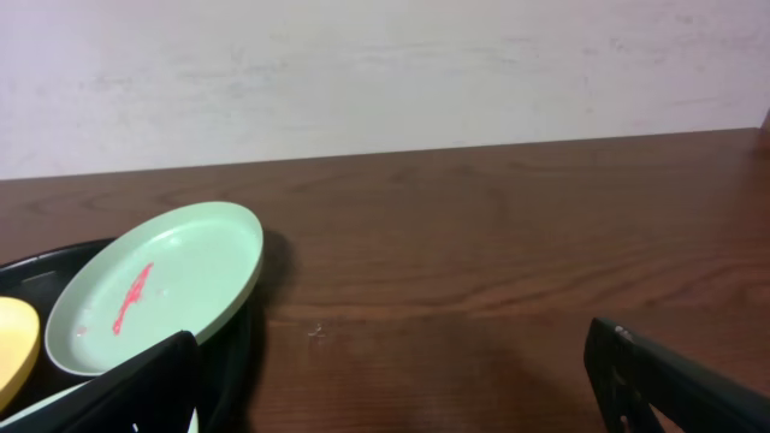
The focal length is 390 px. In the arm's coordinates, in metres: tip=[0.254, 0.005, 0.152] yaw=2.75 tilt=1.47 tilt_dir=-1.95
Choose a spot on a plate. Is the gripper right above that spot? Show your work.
Plate: pixel (19, 322)
Spot straight below the gripper: below the picture
Error right in the picture ≈ -0.330 m
Error up in the picture ≈ 0.176 m
Picture right, in the arm's axes = (cos(yaw), sin(yaw)) = (cos(2.75), sin(2.75)) = (-0.924, 0.382)
Picture up, in the arm's axes = (-sin(yaw), cos(yaw)) = (-0.382, -0.924)
Move = error right · picture right + error up · picture up = -0.330 · (-0.924, 0.382) + 0.176 · (-0.382, -0.924) = (0.238, -0.289) m
New position = tip + move = (0.254, 0.005) + (0.238, -0.289) = (0.492, -0.284) m
Length of the move = √(0.238² + (-0.289)²) = 0.374 m
Lined up (within 0.02 m)? 0.374 ≥ 0.02, so no
